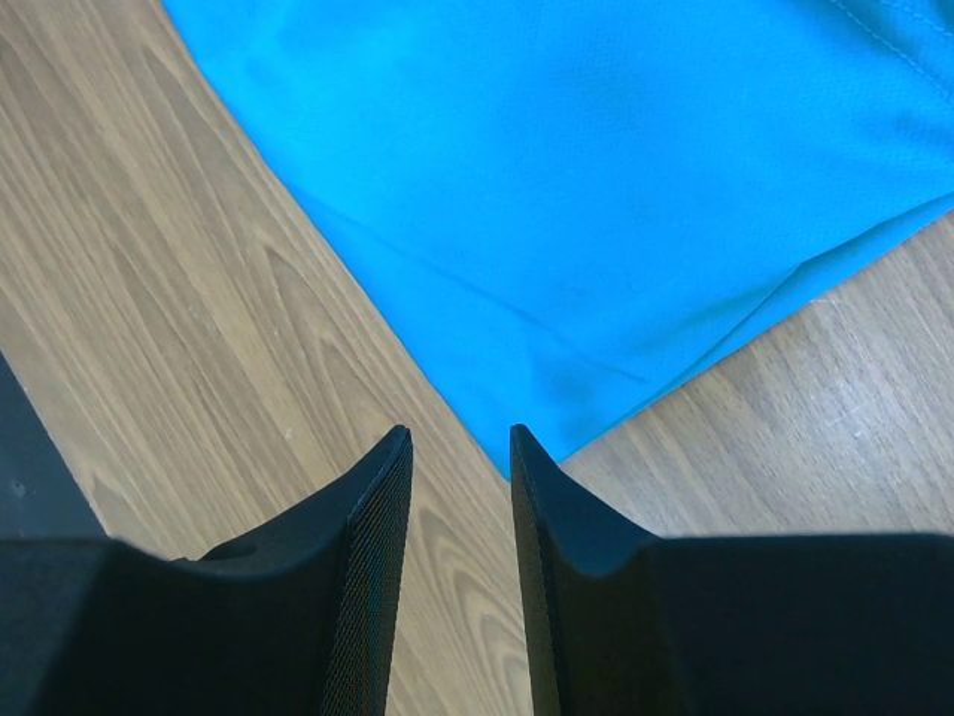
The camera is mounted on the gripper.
Exercise: find the lateral displacement from the fingertips to the teal t-shirt at x=596, y=224. I need it in centimetres. It comes to 4.5 cm right.
How much more forward travel do the fingers need to be level with the teal t-shirt at x=596, y=224? I need it in centimetres. Close to 8.1 cm.
